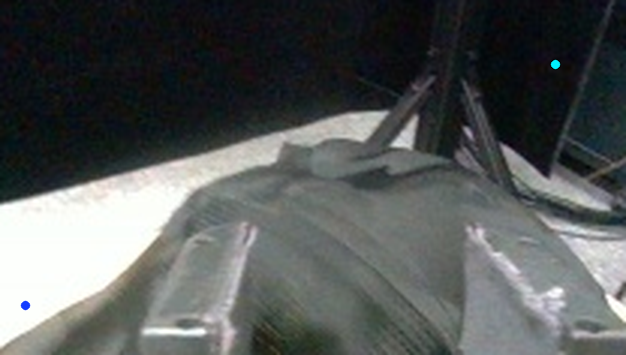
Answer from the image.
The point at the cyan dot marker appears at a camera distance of 4.7 ft.
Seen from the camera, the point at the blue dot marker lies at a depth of 1.5 ft.
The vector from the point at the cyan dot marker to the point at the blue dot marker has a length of 4.1 ft.
